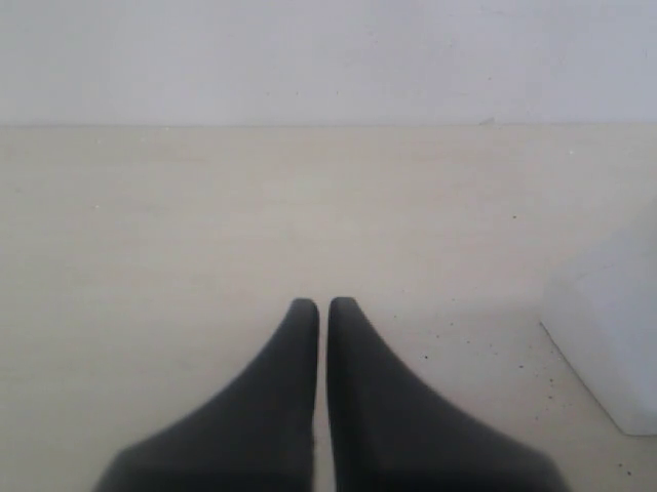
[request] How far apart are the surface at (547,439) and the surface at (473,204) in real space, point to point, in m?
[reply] roughly 0.279 metres
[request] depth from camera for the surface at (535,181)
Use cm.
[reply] Looks like 59.8 centimetres.
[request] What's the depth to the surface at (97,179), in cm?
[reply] 54.1 centimetres, roughly.
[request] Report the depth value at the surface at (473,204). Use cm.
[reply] About 54.4 centimetres from the camera.
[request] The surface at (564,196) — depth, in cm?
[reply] I'd estimate 57.0 centimetres.
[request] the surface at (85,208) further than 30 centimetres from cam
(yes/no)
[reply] yes
